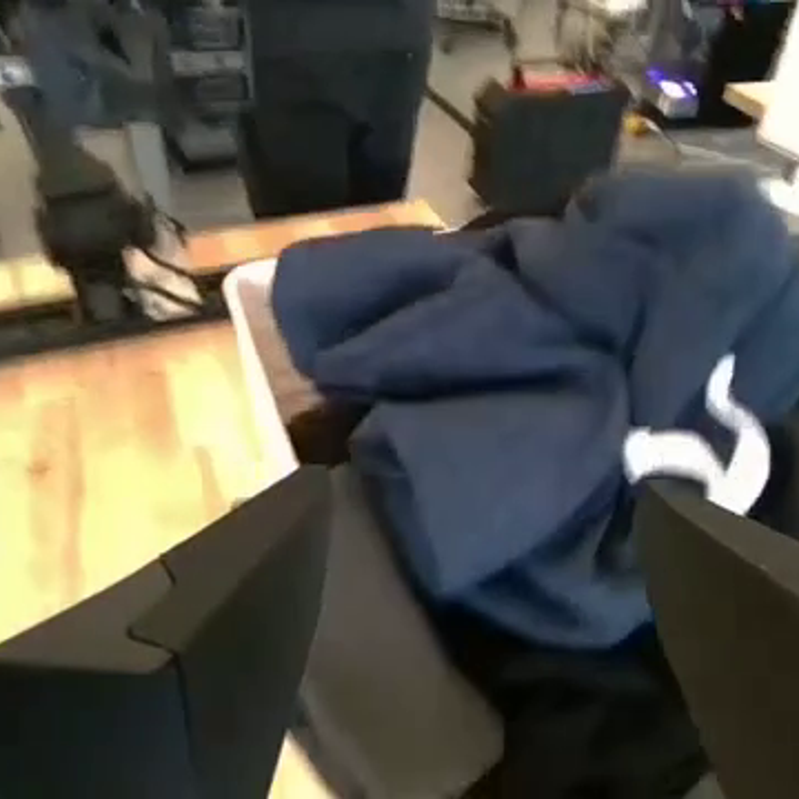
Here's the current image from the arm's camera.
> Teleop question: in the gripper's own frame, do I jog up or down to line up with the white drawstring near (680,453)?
down
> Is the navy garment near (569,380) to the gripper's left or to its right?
right
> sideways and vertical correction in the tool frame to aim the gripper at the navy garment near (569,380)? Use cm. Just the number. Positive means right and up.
(4.6, -3.1)
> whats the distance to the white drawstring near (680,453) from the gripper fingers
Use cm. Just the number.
16.8
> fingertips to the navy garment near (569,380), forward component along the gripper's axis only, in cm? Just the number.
15.8
